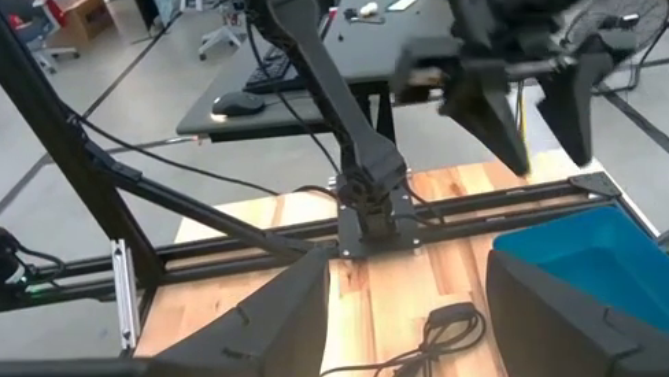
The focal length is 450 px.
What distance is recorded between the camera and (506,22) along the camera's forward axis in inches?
11.89

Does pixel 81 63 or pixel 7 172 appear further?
pixel 81 63

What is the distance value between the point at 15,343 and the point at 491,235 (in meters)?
2.02

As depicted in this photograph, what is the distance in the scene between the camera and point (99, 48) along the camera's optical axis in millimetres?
4898

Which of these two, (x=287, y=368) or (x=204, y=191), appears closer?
(x=287, y=368)

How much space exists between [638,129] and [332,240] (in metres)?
2.26

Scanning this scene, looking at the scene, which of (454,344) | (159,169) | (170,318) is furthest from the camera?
(159,169)

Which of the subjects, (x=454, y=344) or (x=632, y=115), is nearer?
(x=454, y=344)

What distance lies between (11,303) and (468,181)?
2.576 ft

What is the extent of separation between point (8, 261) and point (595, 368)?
88.6 cm

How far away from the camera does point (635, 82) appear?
2588 millimetres

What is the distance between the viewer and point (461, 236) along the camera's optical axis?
682mm

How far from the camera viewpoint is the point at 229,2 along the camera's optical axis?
386.5cm

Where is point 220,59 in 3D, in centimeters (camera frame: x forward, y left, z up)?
(399.3, 99.6, 113.0)

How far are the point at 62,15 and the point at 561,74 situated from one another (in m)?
5.44

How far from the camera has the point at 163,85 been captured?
12.287ft

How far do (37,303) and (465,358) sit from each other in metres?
0.69

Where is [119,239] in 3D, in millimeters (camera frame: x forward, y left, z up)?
(664, 309, -74)

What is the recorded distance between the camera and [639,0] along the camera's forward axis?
247.8cm

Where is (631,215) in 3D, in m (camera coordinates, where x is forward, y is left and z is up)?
(0.625, -0.442, -0.041)

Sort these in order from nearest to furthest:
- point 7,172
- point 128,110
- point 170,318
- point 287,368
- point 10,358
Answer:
point 287,368, point 170,318, point 10,358, point 7,172, point 128,110

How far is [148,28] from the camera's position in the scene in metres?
5.07

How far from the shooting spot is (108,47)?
488.4cm
